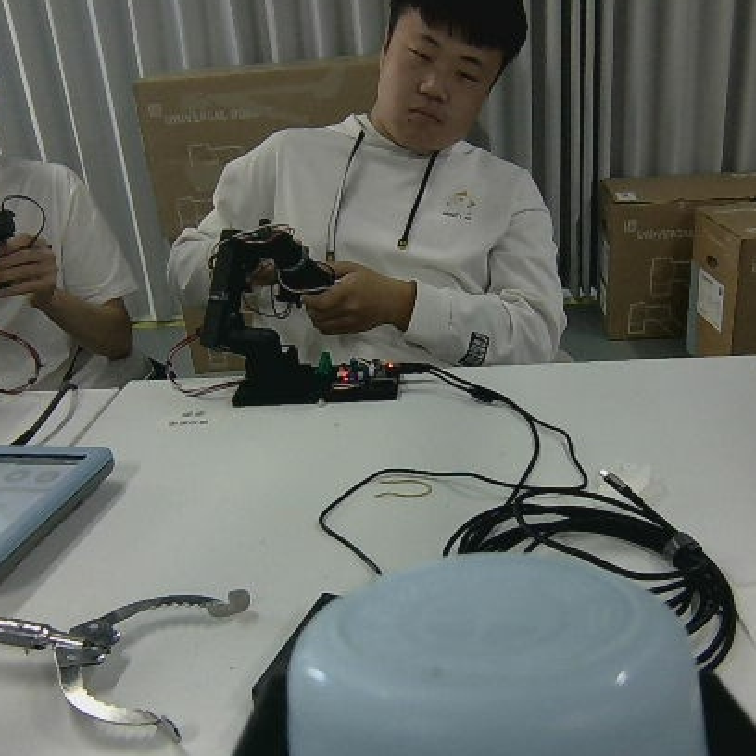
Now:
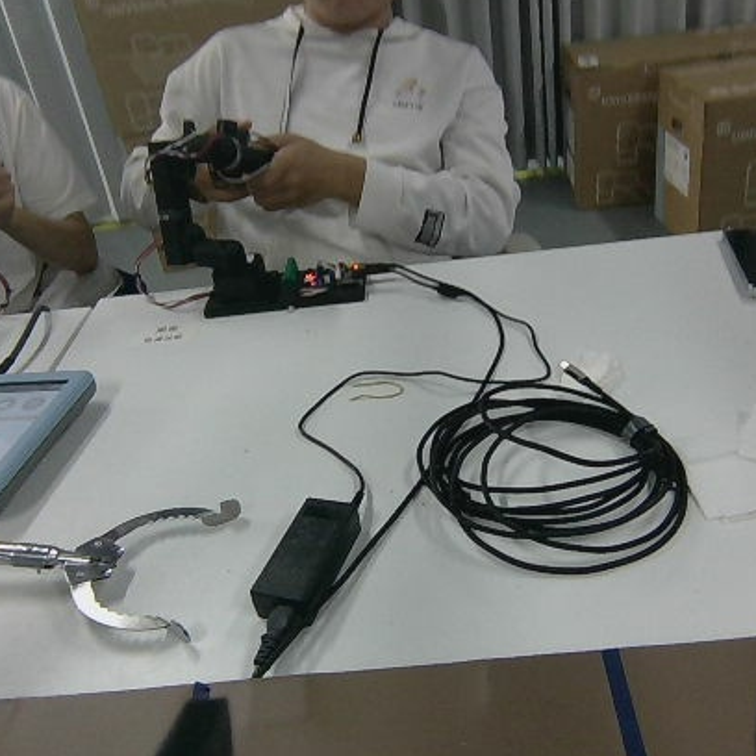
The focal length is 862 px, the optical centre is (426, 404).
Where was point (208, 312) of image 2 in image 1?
[236, 400]
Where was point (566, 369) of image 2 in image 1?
[605, 477]
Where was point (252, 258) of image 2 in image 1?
[287, 349]
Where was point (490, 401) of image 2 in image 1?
[523, 505]
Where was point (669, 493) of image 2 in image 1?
[716, 617]
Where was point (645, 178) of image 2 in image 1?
[677, 313]
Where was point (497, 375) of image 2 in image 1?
[531, 481]
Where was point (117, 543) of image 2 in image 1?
[115, 628]
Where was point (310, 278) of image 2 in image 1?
[343, 374]
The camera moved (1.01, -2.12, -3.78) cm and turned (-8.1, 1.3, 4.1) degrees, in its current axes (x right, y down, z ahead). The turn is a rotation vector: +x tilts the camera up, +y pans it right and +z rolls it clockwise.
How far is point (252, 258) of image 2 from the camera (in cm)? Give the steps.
Same point in image 1: (287, 349)
Lens distortion: small
Without the rotation = (287, 349) rotated by (8.1, -1.3, -4.1) degrees = (256, 235)
Disparity in y = 235 - 258 = -23 px
Pixels from centre = 235 - 404 = -169 px
Depth = (focal length · move down - pixels from centre · move ahead) / disparity = (862 · (-2.12) - (-169) · (-3.78)) / (-23) = (-1827.44 - 638.82) / (-23) = -2466.26 / (-23) = 107.2 cm
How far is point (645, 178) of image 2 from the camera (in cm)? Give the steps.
Same point in image 1: (677, 313)
Lens distortion: small
Without the rotation = (677, 313) rotated by (8.1, -1.3, -4.1) degrees = (651, 171)
Disparity in y = 171 - 178 = -7 px, too small to triangulate
Estimated depth ≈ 288.5 cm
